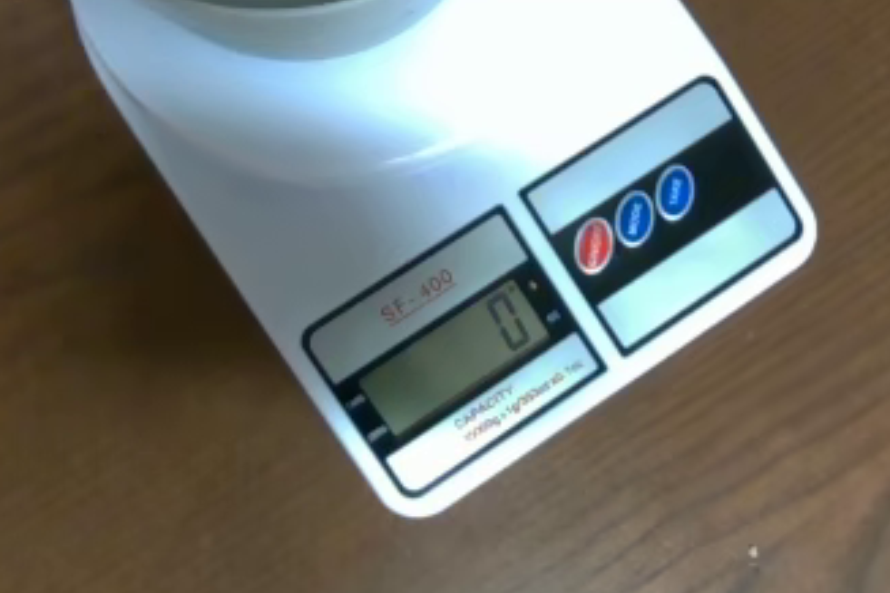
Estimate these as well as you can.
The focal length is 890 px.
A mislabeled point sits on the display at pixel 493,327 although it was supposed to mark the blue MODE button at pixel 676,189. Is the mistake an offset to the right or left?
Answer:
left
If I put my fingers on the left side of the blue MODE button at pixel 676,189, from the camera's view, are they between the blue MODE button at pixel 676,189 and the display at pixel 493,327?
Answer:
yes
